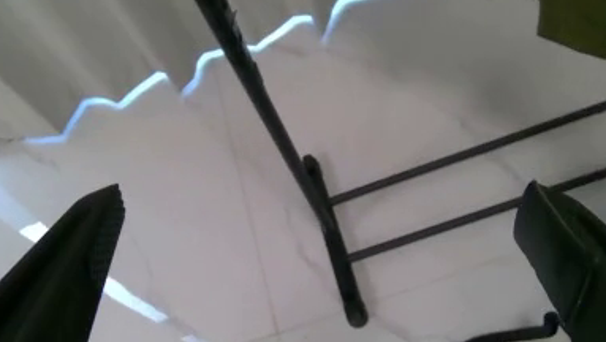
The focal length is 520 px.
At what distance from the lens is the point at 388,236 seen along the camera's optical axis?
1100mm

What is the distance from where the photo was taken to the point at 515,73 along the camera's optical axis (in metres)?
1.24

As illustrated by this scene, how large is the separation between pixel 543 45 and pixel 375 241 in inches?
24.64

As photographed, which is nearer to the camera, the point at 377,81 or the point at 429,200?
the point at 429,200

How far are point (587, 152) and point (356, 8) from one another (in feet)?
2.34

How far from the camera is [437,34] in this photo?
135.6 centimetres

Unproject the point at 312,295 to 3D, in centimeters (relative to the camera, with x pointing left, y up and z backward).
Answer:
(-2.0, -26.4, -107.1)

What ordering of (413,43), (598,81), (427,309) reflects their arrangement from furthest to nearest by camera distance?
(413,43)
(598,81)
(427,309)

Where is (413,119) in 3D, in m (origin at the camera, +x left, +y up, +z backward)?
(-0.261, 0.119, -1.243)

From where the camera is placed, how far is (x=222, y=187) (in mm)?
1271

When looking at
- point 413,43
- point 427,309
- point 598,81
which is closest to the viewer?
point 427,309

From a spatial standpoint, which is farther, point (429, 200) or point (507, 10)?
point (507, 10)

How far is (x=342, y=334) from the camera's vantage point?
1012 mm

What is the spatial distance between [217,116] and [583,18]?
3.028 ft

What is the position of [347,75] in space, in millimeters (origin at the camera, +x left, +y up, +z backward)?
(-113, 244, -1360)

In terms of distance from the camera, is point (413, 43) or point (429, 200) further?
point (413, 43)

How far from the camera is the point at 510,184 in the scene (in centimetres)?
109.4

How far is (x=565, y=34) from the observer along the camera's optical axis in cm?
72.2

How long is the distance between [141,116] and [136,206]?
29.9cm

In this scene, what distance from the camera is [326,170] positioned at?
1227mm

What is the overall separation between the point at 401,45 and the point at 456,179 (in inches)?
16.70

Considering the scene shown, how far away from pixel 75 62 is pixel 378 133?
832 mm

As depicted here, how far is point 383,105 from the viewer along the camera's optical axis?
4.218ft
